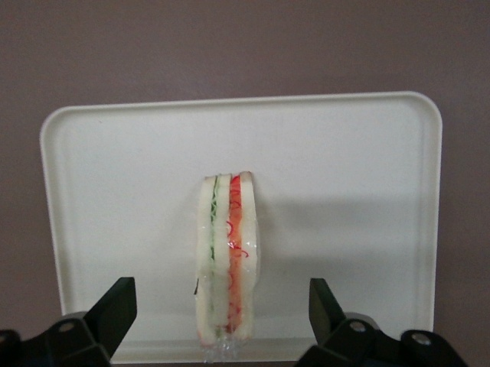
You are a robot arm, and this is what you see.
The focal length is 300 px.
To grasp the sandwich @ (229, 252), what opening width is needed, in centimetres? 5.1cm
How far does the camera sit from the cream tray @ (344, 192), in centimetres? 28.9cm
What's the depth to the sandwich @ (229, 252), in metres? 0.239m
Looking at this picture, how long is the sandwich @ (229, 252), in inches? 5.7in
